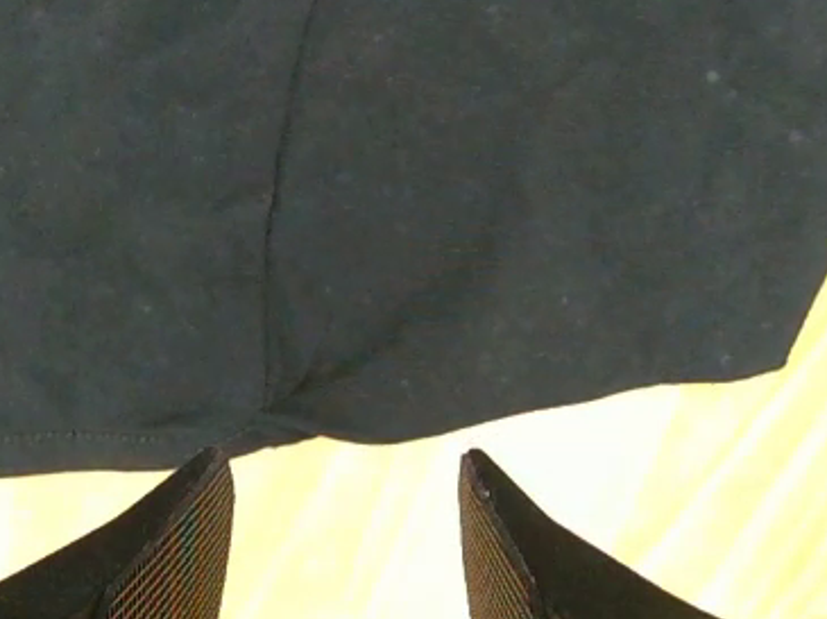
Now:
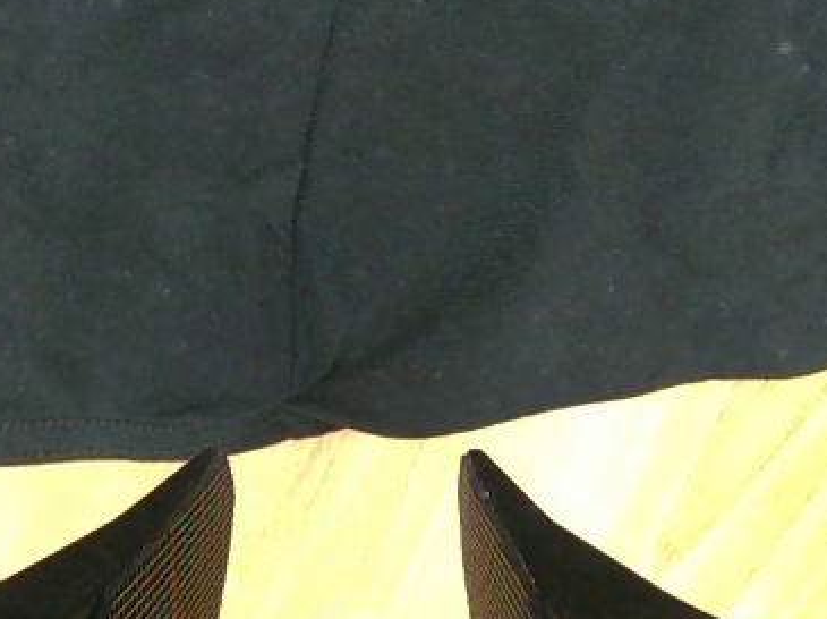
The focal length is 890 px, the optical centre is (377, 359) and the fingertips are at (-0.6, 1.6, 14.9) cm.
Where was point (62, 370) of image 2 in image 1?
[50, 385]
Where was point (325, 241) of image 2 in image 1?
[295, 259]
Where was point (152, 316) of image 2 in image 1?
[135, 332]
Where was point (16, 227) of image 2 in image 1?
[7, 250]
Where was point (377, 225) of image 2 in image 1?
[343, 244]
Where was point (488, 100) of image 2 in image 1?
[443, 128]
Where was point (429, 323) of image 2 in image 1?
[395, 335]
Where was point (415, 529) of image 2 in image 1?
[389, 533]
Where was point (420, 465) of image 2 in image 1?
[391, 471]
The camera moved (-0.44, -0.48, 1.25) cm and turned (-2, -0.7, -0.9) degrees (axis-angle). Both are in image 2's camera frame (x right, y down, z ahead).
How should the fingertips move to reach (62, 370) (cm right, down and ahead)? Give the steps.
Same point in image 1: (50, 385)
Lens distortion: small
Corrected for the turn = (50, 385) rotated by (2, 0.7, 0.9) degrees = (62, 349)
Parallax in y = 349 - 370 = -21 px
Pixels from centre = 349 - 359 = -10 px
Depth = (focal length * move down - pixels from centre * move ahead) / parallax = (890 * (-0.48) - (-10) * 1.25) / (-21) = (-427.2 - (-12.5)) / (-21) = -414.7 / (-21) = 19.7 cm
Right of the camera = (x - centre x) * depth / focal length = (62 - 377) * 19.7 / 890 = -7.0 cm
Down from the camera = (y - centre y) * depth / focal length = (370 - 359) * 19.7 / 890 = 0.2 cm
From the fingertips = (right, down, depth) - fingertips = (-7.0, 0.2, 19.7) - (-0.6, 1.6, 14.9) = (-6.4, -1.4, 4.8) cm
Would closing now pinch that exact spot? no
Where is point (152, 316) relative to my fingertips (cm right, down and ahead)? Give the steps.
Same point in image 1: (135, 332)
Lens distortion: small
Corrected for the turn = (135, 332) rotated by (2, 0.7, 0.9) degrees = (147, 297)
Parallax in y = 297 - 316 = -19 px
Pixels from centre = 297 - 359 = -62 px
Depth = (focal length * move down - pixels from centre * move ahead) / parallax = (890 * (-0.48) - (-62) * 1.25) / (-19) = (-427.2 - (-77.5)) / (-19) = -349.7 / (-19) = 18.4 cm
Right of the camera = (x - centre x) * depth / focal length = (152 - 377) * 18.4 / 890 = -4.7 cm
Down from the camera = (y - centre y) * depth / focal length = (316 - 359) * 18.4 / 890 = -0.9 cm
From the fingertips = (right, down, depth) - fingertips = (-4.7, -0.9, 18.4) - (-0.6, 1.6, 14.9) = (-4.1, -2.5, 3.5) cm
Would closing now pinch that exact spot? no
